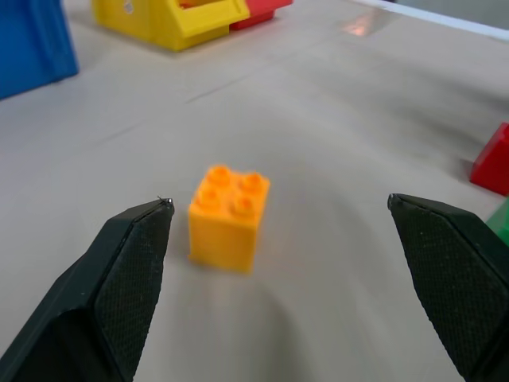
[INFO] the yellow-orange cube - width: 30mm.
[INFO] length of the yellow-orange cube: 46mm.
